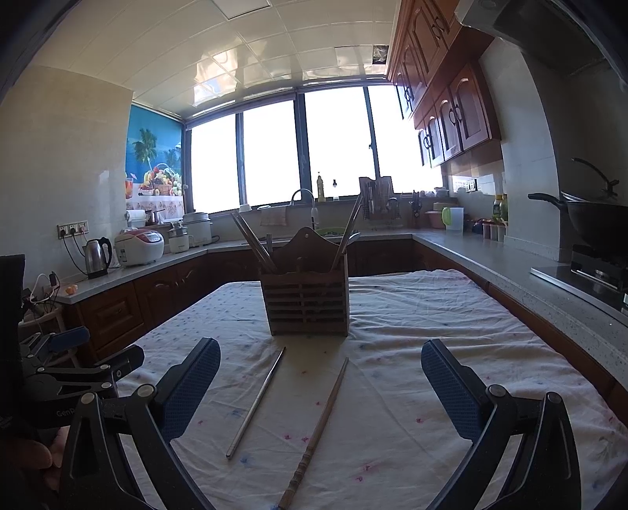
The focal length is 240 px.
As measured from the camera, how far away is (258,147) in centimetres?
214.0

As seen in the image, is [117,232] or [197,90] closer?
[117,232]

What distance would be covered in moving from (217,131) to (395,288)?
2527 mm

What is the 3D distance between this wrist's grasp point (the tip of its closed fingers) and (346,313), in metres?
0.271

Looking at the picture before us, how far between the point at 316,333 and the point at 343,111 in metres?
2.232

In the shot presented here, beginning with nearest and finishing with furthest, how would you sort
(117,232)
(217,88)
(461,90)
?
1. (461,90)
2. (117,232)
3. (217,88)

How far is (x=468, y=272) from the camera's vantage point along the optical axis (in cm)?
64.7

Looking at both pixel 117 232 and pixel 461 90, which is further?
pixel 117 232

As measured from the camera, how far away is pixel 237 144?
2.136m

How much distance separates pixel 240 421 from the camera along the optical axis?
0.217 metres

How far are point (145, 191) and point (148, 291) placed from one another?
120.9cm

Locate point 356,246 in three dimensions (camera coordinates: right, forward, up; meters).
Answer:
(0.229, 1.470, 0.140)

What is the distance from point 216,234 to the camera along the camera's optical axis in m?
2.182

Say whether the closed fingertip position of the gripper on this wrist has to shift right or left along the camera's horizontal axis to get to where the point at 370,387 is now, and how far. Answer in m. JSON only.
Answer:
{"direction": "right", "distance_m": 0.061}

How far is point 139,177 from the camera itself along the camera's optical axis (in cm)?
158.0

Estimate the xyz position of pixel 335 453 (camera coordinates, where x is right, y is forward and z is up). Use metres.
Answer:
(0.015, 0.174, -0.168)

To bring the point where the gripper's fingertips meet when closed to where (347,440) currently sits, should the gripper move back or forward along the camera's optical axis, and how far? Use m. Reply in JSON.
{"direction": "forward", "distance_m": 0.058}

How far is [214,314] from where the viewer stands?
53.4 centimetres

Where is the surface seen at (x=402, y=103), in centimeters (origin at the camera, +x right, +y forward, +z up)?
(69.3, 158.0, 138.4)

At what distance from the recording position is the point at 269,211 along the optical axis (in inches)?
80.70

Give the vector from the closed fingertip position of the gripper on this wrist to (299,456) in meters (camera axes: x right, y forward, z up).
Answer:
(-0.019, 0.043, -0.134)

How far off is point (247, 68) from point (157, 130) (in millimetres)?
1068

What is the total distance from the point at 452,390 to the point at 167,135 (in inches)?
110.23

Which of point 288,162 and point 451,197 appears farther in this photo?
point 288,162

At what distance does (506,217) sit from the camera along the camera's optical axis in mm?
956

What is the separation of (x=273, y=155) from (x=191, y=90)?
43.47 inches

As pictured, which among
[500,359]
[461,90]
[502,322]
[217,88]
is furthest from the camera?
[217,88]
